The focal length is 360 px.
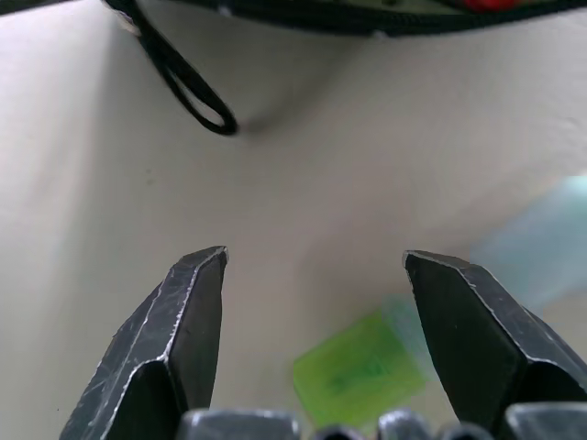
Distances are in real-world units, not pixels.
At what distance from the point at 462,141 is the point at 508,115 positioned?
0.017 metres

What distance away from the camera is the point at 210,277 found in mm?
81

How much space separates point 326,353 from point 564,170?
9.4cm

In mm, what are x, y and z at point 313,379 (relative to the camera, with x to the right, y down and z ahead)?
(8, 50, 114)

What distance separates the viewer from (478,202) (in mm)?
116

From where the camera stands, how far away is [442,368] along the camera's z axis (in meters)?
0.079

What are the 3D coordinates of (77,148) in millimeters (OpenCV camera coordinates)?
(-107, -37, 181)

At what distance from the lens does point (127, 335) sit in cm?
6.1

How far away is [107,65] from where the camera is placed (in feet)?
0.597

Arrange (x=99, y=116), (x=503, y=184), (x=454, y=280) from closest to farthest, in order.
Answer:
(x=454, y=280) → (x=503, y=184) → (x=99, y=116)

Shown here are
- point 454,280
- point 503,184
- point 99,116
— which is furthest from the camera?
point 99,116

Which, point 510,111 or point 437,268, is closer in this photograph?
point 437,268

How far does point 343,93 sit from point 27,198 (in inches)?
6.57

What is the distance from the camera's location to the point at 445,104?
12.8 cm

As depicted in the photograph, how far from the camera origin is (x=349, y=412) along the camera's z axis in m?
0.109

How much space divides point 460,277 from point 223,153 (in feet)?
0.346

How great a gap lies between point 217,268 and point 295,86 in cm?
8.9

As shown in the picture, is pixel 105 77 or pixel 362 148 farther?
pixel 105 77

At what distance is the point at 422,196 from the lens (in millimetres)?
123

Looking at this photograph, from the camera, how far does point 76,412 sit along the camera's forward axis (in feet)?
0.175

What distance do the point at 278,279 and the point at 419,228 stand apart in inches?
2.00

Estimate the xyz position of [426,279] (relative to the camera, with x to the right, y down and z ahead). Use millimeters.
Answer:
(35, 15, 91)
